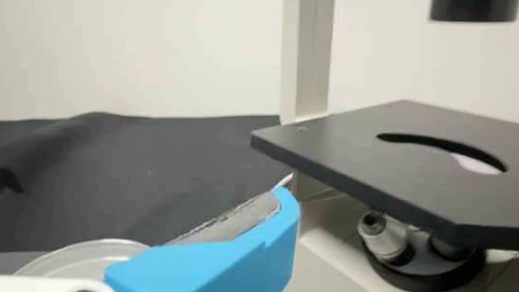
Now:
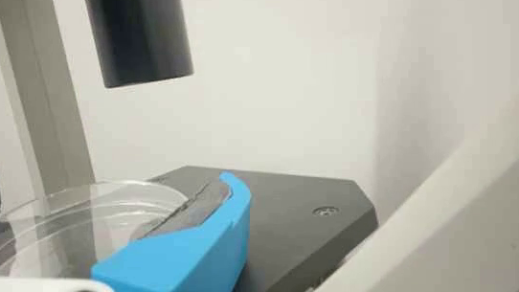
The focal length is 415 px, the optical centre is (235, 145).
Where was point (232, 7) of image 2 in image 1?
hidden
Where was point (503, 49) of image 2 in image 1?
out of view
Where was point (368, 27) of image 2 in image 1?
out of view
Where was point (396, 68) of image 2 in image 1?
out of view
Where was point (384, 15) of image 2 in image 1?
out of view
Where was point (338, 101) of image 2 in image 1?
out of view
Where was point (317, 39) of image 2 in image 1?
out of view
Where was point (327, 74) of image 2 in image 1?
out of view
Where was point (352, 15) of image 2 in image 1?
out of view
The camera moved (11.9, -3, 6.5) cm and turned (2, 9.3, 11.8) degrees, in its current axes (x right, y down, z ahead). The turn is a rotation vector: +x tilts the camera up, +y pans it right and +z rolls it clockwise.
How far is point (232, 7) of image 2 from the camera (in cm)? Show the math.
Match in image 1: hidden, so can't triangulate
Depth ≈ 32.5 cm
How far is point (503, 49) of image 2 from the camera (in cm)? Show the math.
Match in image 1: out of view, so can't triangulate
Depth ≈ 24.9 cm
